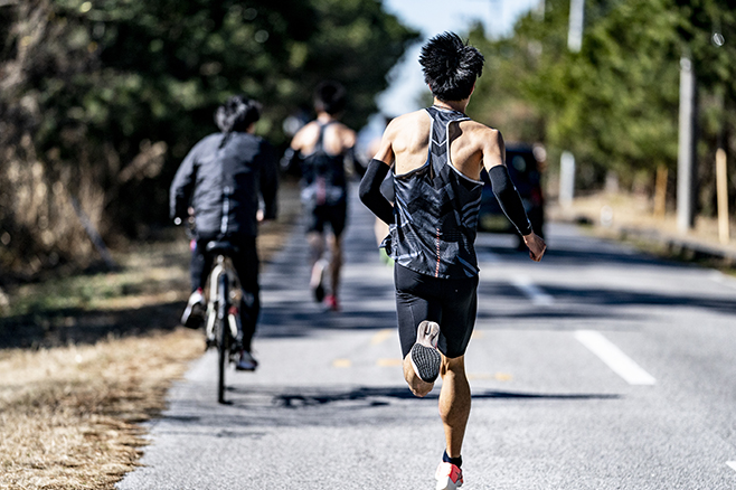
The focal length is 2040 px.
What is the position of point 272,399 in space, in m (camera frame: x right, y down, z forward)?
(-0.65, 1.05, 13.78)

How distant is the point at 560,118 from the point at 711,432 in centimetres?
5521

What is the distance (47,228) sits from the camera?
3018 cm

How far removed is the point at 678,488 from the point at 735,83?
81.4 feet

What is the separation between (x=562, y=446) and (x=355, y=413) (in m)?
2.02

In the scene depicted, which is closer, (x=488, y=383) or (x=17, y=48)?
(x=488, y=383)

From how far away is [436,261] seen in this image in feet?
29.3

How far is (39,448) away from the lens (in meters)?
10.9

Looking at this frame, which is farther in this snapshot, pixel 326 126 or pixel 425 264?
pixel 326 126

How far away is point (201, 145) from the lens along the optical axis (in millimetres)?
13861

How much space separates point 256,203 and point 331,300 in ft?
25.8

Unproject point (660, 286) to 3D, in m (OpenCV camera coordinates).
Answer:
(3.99, 0.57, 27.79)

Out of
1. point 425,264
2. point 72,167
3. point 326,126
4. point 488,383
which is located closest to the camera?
point 425,264

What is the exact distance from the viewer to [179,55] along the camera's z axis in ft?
127

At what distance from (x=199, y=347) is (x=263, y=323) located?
2585 millimetres

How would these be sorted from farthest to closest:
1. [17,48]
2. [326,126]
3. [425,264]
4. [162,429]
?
[17,48] → [326,126] → [162,429] → [425,264]

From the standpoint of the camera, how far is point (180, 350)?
1778 cm

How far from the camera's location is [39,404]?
43.0ft

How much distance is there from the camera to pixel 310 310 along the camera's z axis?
22593 millimetres

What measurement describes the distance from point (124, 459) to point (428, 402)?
3.43m

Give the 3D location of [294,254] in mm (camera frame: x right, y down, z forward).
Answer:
(-1319, 171, 36725)

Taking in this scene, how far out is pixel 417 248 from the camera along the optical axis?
9.03 meters

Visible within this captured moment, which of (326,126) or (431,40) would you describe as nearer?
(431,40)
